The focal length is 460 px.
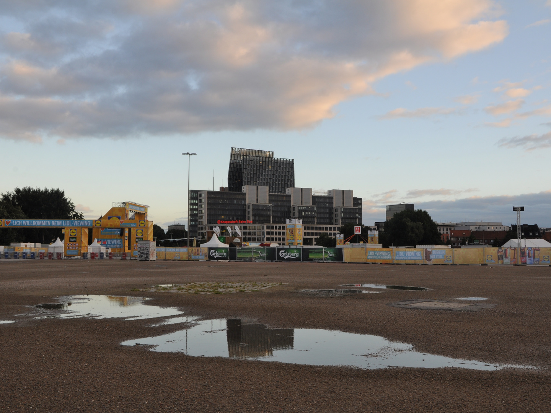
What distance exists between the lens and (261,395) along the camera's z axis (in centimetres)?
565

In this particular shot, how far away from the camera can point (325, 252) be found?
5546 centimetres

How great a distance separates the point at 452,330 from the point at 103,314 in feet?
28.9

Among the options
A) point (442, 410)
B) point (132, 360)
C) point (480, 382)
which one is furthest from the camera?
point (132, 360)

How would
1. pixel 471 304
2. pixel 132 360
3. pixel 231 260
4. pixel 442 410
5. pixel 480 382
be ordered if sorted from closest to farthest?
1. pixel 442 410
2. pixel 480 382
3. pixel 132 360
4. pixel 471 304
5. pixel 231 260

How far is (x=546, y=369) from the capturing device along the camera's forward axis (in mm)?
6727

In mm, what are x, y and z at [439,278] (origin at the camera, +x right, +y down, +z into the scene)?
(9522, 4188, 26664)

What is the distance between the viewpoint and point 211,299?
15.7 meters

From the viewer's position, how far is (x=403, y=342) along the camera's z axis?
28.6ft

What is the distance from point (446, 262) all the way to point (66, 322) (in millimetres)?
43014

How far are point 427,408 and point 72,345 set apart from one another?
6.36m

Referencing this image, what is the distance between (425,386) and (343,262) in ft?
160

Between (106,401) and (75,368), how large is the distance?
1.80 m

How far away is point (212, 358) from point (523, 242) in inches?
2254

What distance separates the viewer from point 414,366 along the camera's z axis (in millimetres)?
6991

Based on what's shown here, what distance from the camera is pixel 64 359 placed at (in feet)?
24.4

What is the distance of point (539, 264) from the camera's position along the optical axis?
44.3 m

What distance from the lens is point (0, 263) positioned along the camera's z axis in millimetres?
49956

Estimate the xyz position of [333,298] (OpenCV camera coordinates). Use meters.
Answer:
(2.06, 3.25, 16.29)

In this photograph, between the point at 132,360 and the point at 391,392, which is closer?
the point at 391,392

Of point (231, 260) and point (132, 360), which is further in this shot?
point (231, 260)

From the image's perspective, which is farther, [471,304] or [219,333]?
[471,304]

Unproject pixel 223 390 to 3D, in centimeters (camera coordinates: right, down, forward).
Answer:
(-65, 232, 584)
